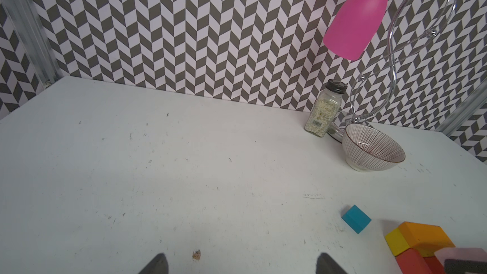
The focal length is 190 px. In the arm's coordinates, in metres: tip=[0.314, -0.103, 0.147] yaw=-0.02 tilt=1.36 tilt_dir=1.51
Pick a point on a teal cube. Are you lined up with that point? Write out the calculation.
Teal cube: at (355, 217)
Spot straight below the gripper: below the picture
Gap right in the picture: about 0.202 m
Gap up in the picture: about 0.128 m
Picture right, in the arm's axes = (cos(yaw), sin(yaw)) = (cos(-0.02), sin(-0.02)) = (1.000, -0.020)
Picture up, in the arm's axes = (-sin(yaw), cos(yaw)) = (0.020, 1.000)
Move = gap right * picture right + gap up * picture up = 0.202 * (1.000, -0.020) + 0.128 * (0.020, 1.000) = (0.205, 0.124) m
Target = tip + move = (0.314, -0.103) + (0.205, 0.124) = (0.519, 0.021) m
Length of the move = sqrt(0.205^2 + 0.124^2) = 0.240 m
Lined up (within 0.02 m)? 0.240 >= 0.02, so no
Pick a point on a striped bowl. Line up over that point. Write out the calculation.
Striped bowl: at (385, 152)
Spot straight below the gripper: below the picture
Gap right in the picture: about 0.331 m
Gap up in the picture: about 0.272 m
Picture right, in the arm's axes = (cos(yaw), sin(yaw)) = (cos(-0.02), sin(-0.02)) = (1.000, -0.020)
Picture up, in the arm's axes = (-sin(yaw), cos(yaw)) = (0.020, 1.000)
Move = gap right * picture right + gap up * picture up = 0.331 * (1.000, -0.020) + 0.272 * (0.020, 1.000) = (0.336, 0.265) m
Target = tip + move = (0.314, -0.103) + (0.336, 0.265) = (0.650, 0.162) m
Length of the move = sqrt(0.336^2 + 0.265^2) = 0.428 m
Lined up before the move (within 0.02 m)? 0.428 >= 0.02, so no
